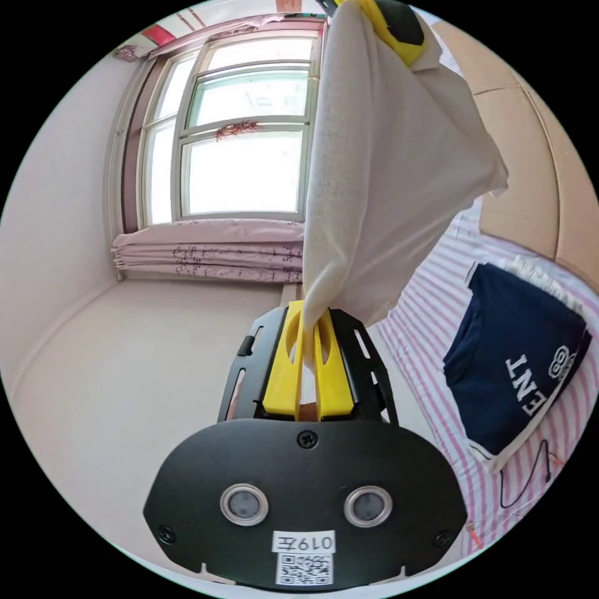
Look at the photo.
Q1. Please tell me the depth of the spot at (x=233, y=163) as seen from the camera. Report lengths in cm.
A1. 164.3

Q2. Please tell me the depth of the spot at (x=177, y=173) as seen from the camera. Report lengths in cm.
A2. 151.7

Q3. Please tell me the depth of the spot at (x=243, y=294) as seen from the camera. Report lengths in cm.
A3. 167.7

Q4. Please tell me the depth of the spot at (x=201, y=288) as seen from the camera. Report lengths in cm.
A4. 176.0

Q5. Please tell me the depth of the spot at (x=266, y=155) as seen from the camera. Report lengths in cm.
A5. 160.0

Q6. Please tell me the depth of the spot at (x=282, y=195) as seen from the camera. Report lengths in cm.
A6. 184.1

